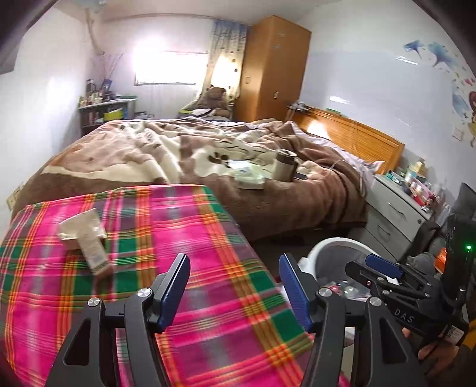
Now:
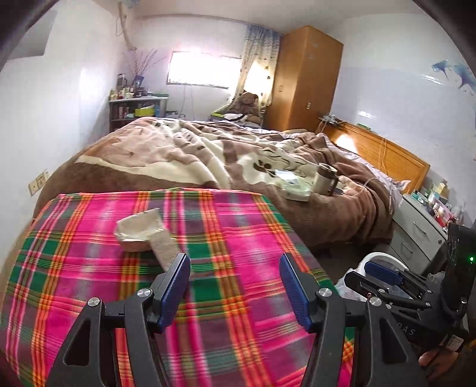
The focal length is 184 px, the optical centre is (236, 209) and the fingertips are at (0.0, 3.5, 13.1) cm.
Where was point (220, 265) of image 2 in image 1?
[143, 258]
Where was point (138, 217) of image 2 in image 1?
[77, 218]
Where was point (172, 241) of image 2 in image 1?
[97, 237]
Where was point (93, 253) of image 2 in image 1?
[46, 254]
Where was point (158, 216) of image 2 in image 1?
[96, 216]
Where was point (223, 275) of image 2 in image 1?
[144, 267]
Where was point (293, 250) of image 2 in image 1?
[223, 240]
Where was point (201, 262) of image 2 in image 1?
[127, 255]
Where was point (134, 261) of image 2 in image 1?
[74, 258]
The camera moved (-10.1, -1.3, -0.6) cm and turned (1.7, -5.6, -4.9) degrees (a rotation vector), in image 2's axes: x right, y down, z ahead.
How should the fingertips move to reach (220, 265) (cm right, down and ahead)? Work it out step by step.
Same point in image 1: (143, 258)
Lens distortion: too large to triangulate
Estimated depth ≈ 26.5 cm
Right of the camera ≈ -2.3 cm
Down from the camera ≈ 8.5 cm
From the fingertips = (right, down, depth) − fingertips = (-2.3, 8.5, 26.5) − (0.0, 3.5, 13.1) = (-2.3, 5.0, 13.4) cm
Between the fingers? no
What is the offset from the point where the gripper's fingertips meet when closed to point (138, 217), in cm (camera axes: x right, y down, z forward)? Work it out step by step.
Same point in image 1: (77, 218)
Lens distortion: too large to triangulate
Estimated depth ≈ 26.3 cm
Right of the camera ≈ -15.7 cm
Down from the camera ≈ 1.3 cm
From the fingertips = (right, down, depth) − fingertips = (-15.7, 1.3, 26.3) − (0.0, 3.5, 13.1) = (-15.7, -2.2, 13.2) cm
Between the fingers? no
